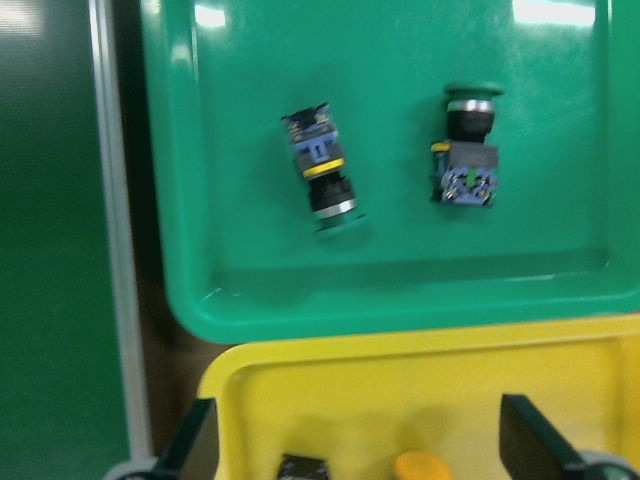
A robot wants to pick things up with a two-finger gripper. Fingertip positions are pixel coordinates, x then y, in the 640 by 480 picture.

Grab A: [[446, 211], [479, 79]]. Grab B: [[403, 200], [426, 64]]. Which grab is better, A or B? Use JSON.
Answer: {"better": "A", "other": "misses"}

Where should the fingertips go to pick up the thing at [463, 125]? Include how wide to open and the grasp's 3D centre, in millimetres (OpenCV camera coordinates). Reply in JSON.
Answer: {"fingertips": [[414, 140], [504, 150]], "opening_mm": 63, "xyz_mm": [92, -63, 311]}

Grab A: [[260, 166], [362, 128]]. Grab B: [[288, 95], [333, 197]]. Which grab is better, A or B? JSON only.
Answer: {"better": "A", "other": "finger_hits_object"}

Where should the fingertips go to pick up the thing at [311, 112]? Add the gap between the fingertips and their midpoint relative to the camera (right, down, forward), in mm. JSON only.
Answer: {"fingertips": [[284, 187], [357, 159]], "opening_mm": 51, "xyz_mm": [-1, -43, 300]}

